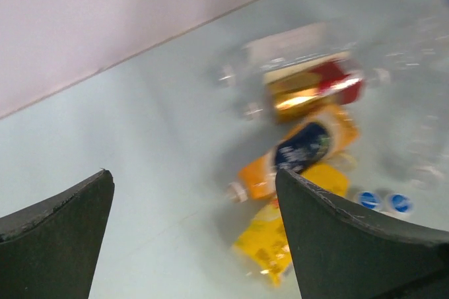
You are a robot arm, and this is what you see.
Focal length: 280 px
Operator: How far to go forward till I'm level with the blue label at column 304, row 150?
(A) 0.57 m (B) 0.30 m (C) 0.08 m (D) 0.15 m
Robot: D
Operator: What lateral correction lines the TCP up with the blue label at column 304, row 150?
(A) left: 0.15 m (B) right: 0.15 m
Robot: B
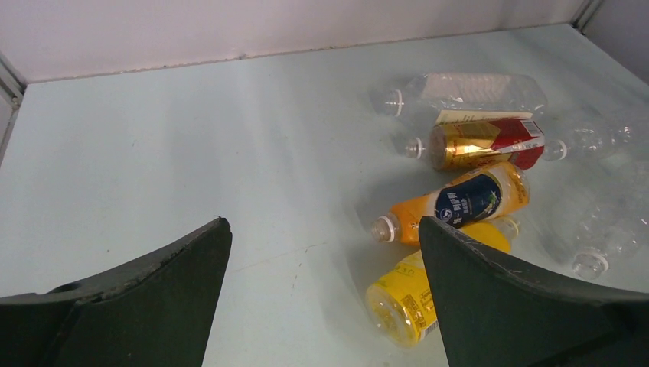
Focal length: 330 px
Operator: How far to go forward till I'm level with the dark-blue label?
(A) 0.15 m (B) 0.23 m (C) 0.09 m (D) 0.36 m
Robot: A
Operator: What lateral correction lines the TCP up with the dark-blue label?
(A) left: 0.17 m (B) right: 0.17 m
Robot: B
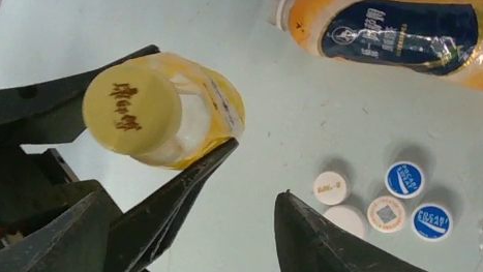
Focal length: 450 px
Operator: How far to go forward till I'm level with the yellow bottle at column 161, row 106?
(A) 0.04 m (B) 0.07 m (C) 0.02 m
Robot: C
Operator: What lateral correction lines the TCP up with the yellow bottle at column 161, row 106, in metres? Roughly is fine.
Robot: left: 0.01 m
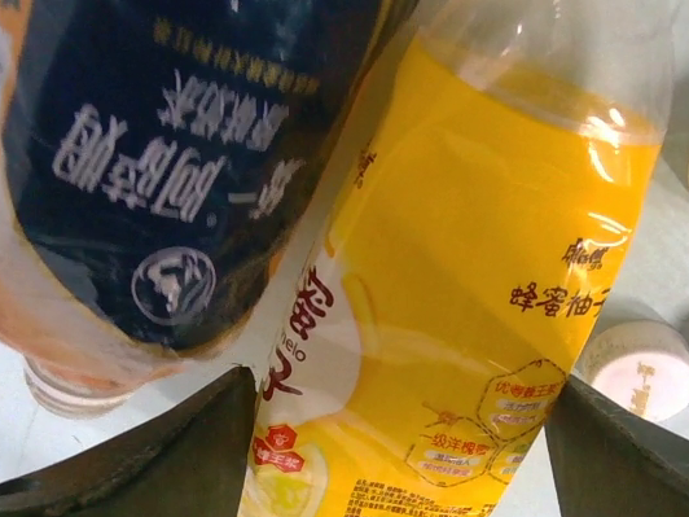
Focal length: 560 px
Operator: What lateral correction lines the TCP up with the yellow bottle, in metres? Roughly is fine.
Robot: right: 0.01 m
